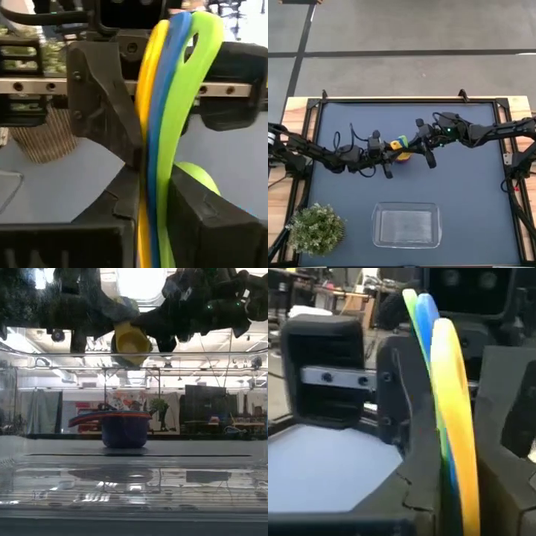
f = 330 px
Prompt: I'd like the distance from the camera to point (281, 418). Roughly is fine. Use a full sentence.
Response: The estimated depth of point (281, 418) from the camera is 60 cm.

Prompt: Which would the camera see as farther away: the stacked handles seen at (452, 459) or point (300, 490)? Use a full sentence.
Response: Seen from the camera, of the stacked handles seen at (452, 459) and point (300, 490) the further one is point (300, 490).

Prompt: Estimate the distance between the camera and point (281, 476). Roughly is fine. Use a full sentence.
Response: Judging by eye, point (281, 476) is 47 cm from the camera.

Prompt: Is point (353, 340) less than 40 cm from the camera? Answer yes or no.
Response: yes

Prompt: How much is the distance from point (353, 340) to the stacked handles seen at (452, 459)? Roughly is fine. Use a full sentence.
Response: Point (353, 340) and the stacked handles seen at (452, 459) are 11 cm apart.

Prompt: Camera-to-point (482, 410) range? Roughly is fine. Use a full sentence.
Response: The camera sees point (482, 410) at a depth of 14 cm.

Prompt: Camera distance of point (342, 337)? Roughly is fine. Use a full sentence.
Response: The depth of point (342, 337) is 17 cm.

